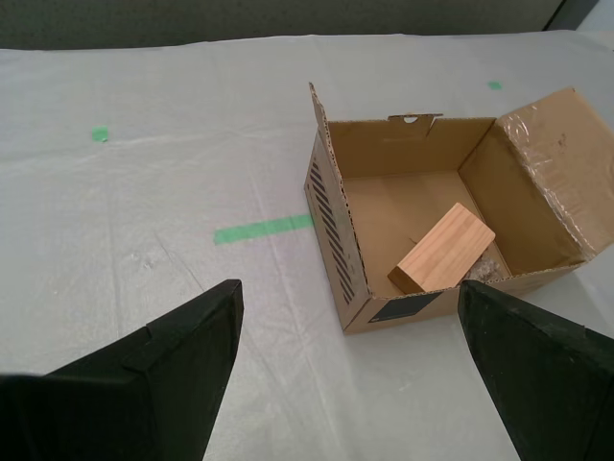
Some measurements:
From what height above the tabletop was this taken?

about 385 millimetres

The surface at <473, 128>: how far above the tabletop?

about 92 millimetres

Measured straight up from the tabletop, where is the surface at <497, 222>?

about 26 millimetres

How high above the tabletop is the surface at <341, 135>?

about 88 millimetres

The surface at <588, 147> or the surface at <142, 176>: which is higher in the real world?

the surface at <588, 147>

